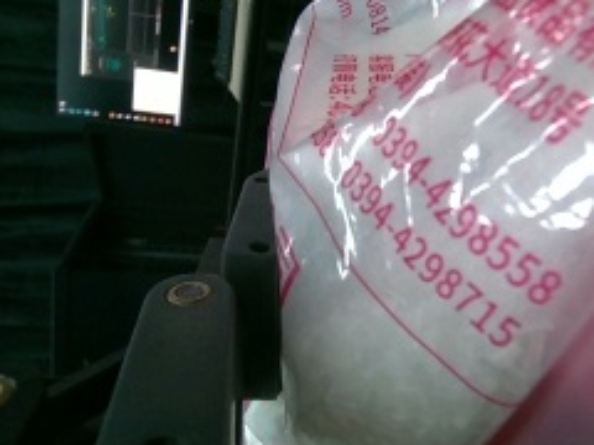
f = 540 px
Question: At what distance from the camera does the bag @ (x=496, y=223) appear in meters?
Answer: 0.06 m.

Question: At what distance from the camera does the spot at (x=107, y=206) appear in meters?
Answer: 2.02 m.

Question: At what distance from the camera does the spot at (x=60, y=189) appear in meters?
Answer: 2.22 m.

Question: At what distance from the camera does the spot at (x=124, y=196) appear in meters?
Answer: 2.00 m.

Question: At what distance from the camera does the spot at (x=330, y=372) appear in meters?
Answer: 0.07 m.

Question: At what distance from the camera does the spot at (x=399, y=305) appear in meters?
Answer: 0.07 m.

Question: Check: the spot at (x=3, y=75) nearer than 4 m to camera? Answer yes or no.
Answer: Yes.

Question: How far from the spot at (x=3, y=75) is the bag @ (x=496, y=223) in meters?
Answer: 2.40 m.

